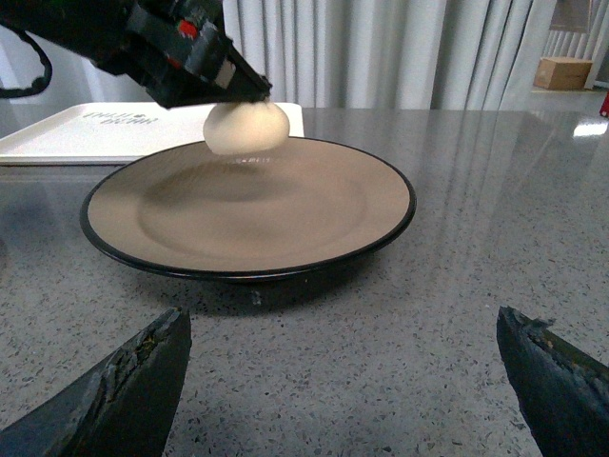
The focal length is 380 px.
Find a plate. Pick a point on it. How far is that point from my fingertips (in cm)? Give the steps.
Where the fingertips would meet: pixel (334, 318), depth ≈ 10.0 cm
Plate: pixel (303, 205), depth ≈ 30.1 cm
Forward = object depth - fingertip depth = 30.1 - 10.0 = 20.1 cm
Right of the fingertips ≈ -0.9 cm
Down from the fingertips ≈ -4.5 cm
Total distance = sqrt(forward^2 + right^2 + down^2) = sqrt(20.1^2 + (-0.9)^2 + (-4.5)^2) = 20.6 cm
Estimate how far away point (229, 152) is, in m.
0.295
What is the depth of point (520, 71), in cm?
65.0
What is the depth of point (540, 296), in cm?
23.9
